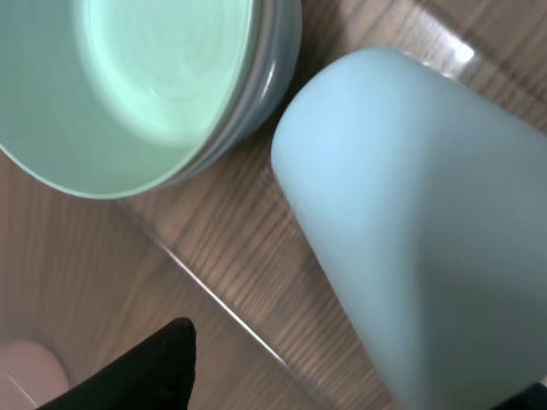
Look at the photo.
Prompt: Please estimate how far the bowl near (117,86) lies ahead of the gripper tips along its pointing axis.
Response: 9.4 centimetres.

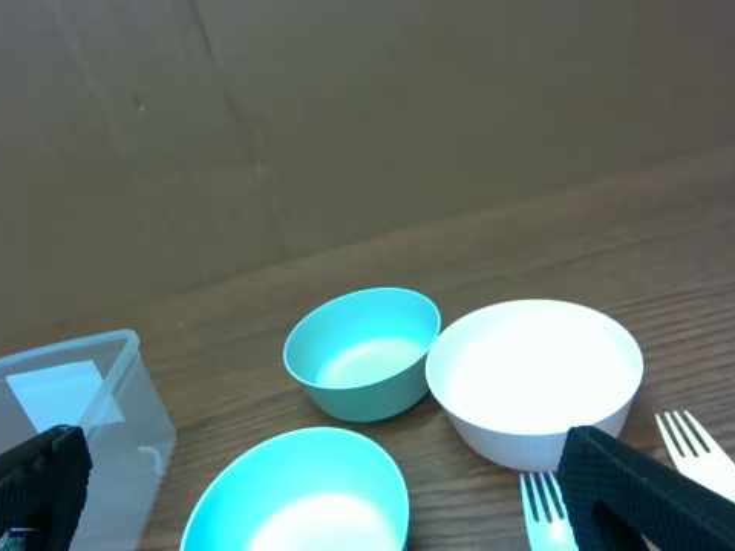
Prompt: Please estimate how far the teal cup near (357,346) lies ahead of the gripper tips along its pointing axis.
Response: 29.2 centimetres.

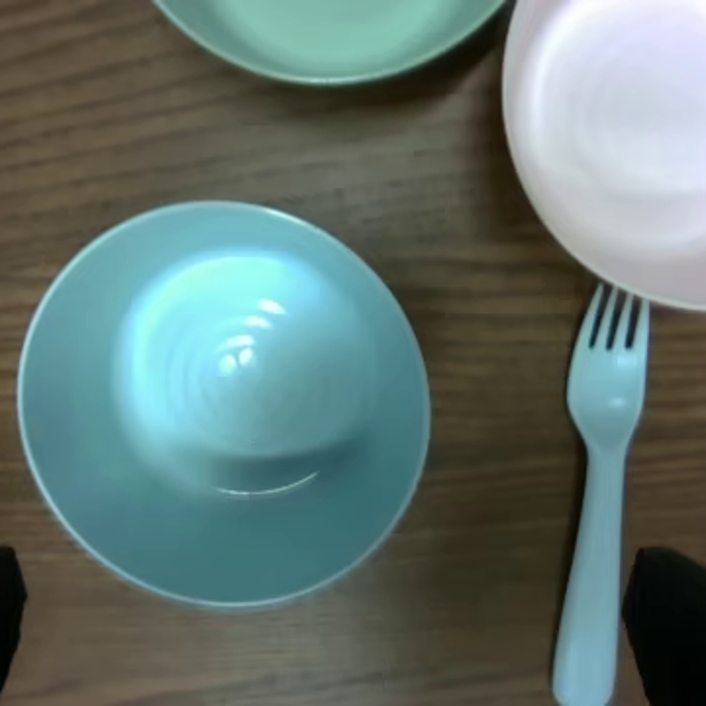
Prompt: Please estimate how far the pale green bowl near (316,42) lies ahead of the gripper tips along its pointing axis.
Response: 15.8 centimetres.

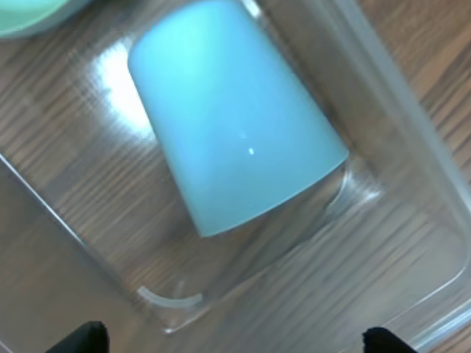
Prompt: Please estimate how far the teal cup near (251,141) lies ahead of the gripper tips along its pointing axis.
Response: 8.4 centimetres.

